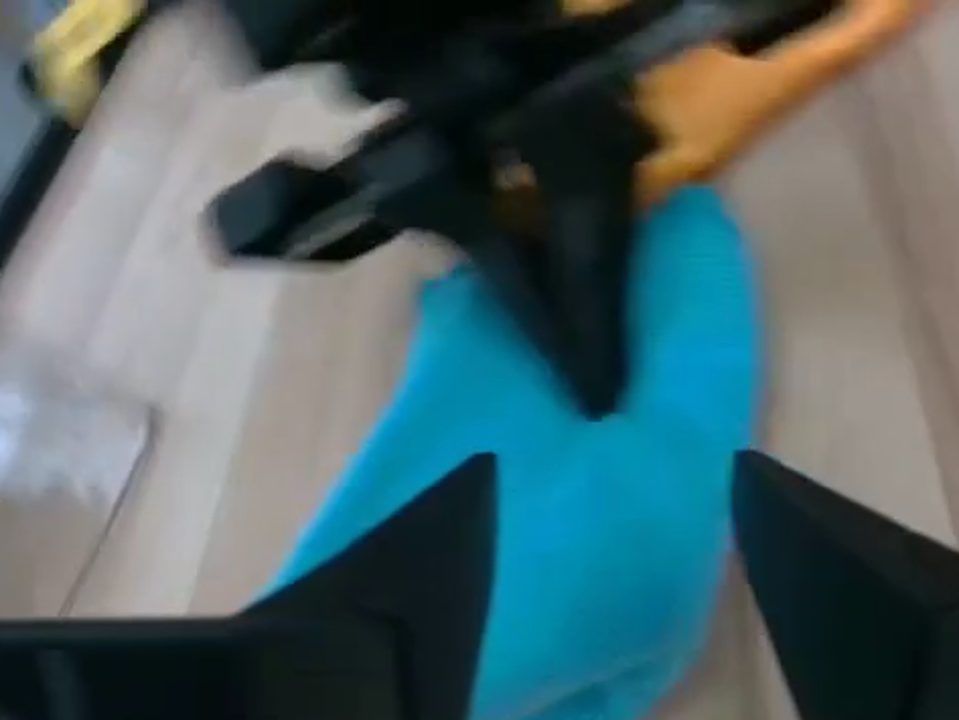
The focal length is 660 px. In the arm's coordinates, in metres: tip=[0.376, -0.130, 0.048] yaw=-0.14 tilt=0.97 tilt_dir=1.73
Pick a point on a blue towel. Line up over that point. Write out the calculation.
Blue towel: pixel (615, 483)
Going straight down, the gripper lands at: (693, 563)
Gap right in the picture ≈ -0.016 m
Gap up in the picture ≈ 0.020 m
Picture right, in the arm's axes = (cos(yaw), sin(yaw)) = (cos(-0.14), sin(-0.14)) = (0.990, -0.140)
Picture up, in the arm's axes = (-sin(yaw), cos(yaw)) = (0.140, 0.990)
Move = gap right * picture right + gap up * picture up = -0.016 * (0.990, -0.140) + 0.020 * (0.140, 0.990) = (-0.013, 0.022) m
New position = tip + move = (0.376, -0.130) + (-0.013, 0.022) = (0.363, -0.108) m
Distance to move = sqrt((-0.013)^2 + 0.022^2) = 0.026 m
Lined up to begin with (within 0.02 m)? 0.026 >= 0.02, so no
